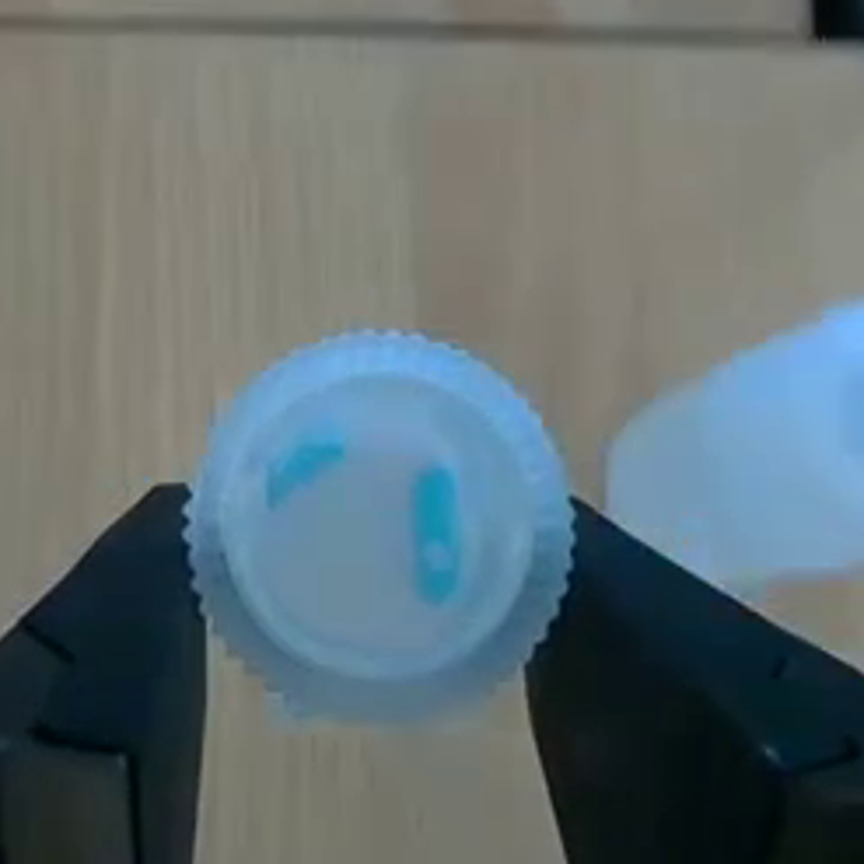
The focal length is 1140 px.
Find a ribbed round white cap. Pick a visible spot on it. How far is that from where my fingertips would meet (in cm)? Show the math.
Where the fingertips would meet: at (377, 564), depth ≈ 11.0 cm
Ribbed round white cap: at (383, 557), depth ≈ 9.4 cm
Forward = object depth − fingertip depth = 9.4 − 11.0 = -1.6 cm
Right of the fingertips ≈ -0.1 cm
Down from the fingertips ≈ -0.3 cm
Total distance = √(forward² + right² + down²) = √((-1.6)² + (-0.1)² + (-0.3)²) = 1.6 cm
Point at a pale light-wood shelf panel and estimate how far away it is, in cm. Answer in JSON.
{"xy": [190, 218], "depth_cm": 20.2}
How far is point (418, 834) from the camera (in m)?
0.177
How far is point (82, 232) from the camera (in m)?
0.200
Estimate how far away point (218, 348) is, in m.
0.196
